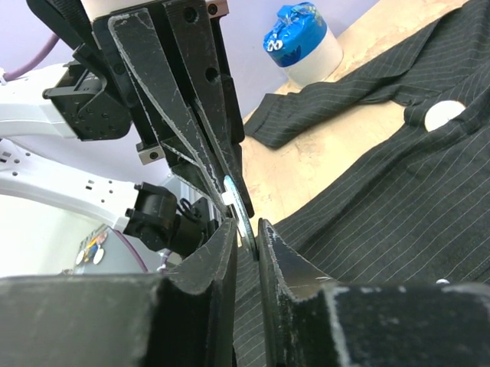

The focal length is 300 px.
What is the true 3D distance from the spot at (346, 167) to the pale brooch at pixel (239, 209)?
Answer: 12.3 inches.
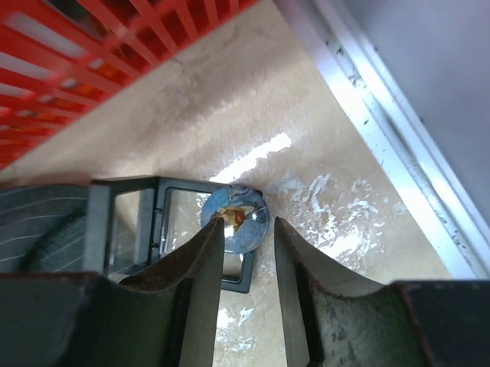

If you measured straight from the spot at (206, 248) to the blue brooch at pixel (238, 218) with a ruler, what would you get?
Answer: 2.9 inches.
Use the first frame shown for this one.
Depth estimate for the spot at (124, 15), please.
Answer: 6.0 inches.
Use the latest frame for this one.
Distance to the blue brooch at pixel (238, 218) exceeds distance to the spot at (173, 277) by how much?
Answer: 3.8 inches.
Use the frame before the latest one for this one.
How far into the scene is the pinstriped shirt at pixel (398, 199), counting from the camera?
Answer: 13.5 inches.
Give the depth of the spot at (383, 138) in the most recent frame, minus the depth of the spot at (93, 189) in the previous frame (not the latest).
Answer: -8.6 inches.
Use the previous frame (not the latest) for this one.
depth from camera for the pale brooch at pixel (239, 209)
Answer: 5.7 inches.
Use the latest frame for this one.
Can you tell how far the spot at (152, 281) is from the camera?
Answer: 2.9 inches.
